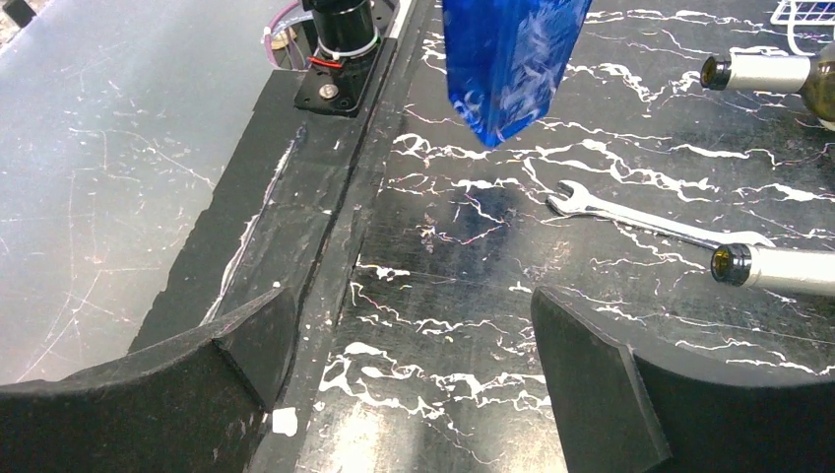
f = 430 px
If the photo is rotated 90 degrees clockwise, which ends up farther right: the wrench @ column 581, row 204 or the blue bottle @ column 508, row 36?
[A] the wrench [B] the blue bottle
B
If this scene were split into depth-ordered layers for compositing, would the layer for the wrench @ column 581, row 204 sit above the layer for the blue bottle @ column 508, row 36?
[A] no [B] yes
A
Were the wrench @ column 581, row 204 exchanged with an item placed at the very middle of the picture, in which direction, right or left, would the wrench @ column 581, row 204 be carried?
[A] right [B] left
B
